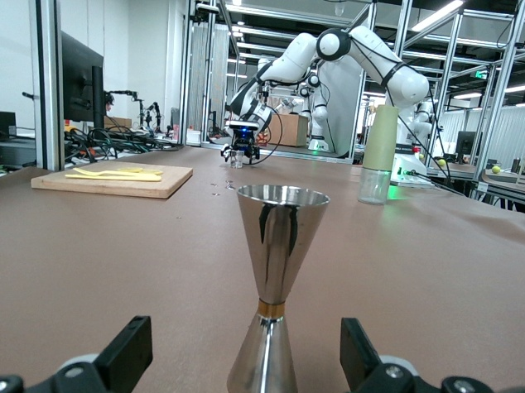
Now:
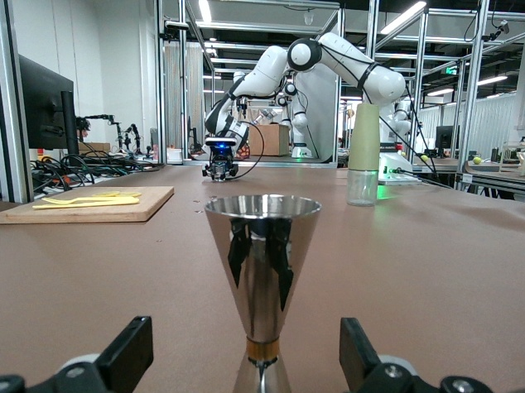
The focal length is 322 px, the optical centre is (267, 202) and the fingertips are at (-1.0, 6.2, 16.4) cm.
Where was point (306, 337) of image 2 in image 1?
[308, 313]
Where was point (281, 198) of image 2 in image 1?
[297, 190]
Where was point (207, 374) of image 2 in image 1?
[220, 331]
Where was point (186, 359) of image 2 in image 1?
[202, 319]
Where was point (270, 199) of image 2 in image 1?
[288, 190]
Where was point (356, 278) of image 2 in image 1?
[358, 269]
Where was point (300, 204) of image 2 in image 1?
[312, 197]
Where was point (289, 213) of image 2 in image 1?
[303, 202]
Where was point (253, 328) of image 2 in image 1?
[265, 291]
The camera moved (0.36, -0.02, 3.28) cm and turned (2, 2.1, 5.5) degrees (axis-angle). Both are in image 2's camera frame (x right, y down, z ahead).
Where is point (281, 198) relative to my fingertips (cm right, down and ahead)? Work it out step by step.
Same point in image 1: (297, 190)
Lens distortion: small
Corrected for the turn = (297, 190) rotated by (-2, -2.1, -5.5) degrees = (284, 199)
Disparity in x = 284 − 281 = 3 px, too small to triangulate
Depth ≈ 15.9 cm
Right of the camera = (x − centre x) × depth ÷ focal length = (281 − 267) × 15.9 ÷ 322 = 0.7 cm
Down from the camera = (y − centre y) × depth ÷ focal length = (198 − 202) × 15.9 ÷ 322 = -0.2 cm
Offset = (right, down, depth) − fingertips = (0.7, -0.2, 15.9) − (-1.0, 6.2, 16.4) = (1.7, -6.4, -0.5) cm
Would closing now pinch that exact spot? no
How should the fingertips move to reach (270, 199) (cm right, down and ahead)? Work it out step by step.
Same point in image 1: (288, 190)
Lens distortion: small
Corrected for the turn = (288, 190) rotated by (-2, -2.1, -5.5) degrees = (275, 200)
Disparity in x = 275 − 270 = 5 px, too small to triangulate
Depth ≈ 15.8 cm
Right of the camera = (x − centre x) × depth ÷ focal length = (270 − 267) × 15.8 ÷ 322 = 0.1 cm
Down from the camera = (y − centre y) × depth ÷ focal length = (199 − 202) × 15.8 ÷ 322 = -0.1 cm
Offset = (right, down, depth) − fingertips = (0.1, -0.1, 15.8) − (-1.0, 6.2, 16.4) = (1.1, -6.3, -0.6) cm
Would closing now pinch that exact spot? no
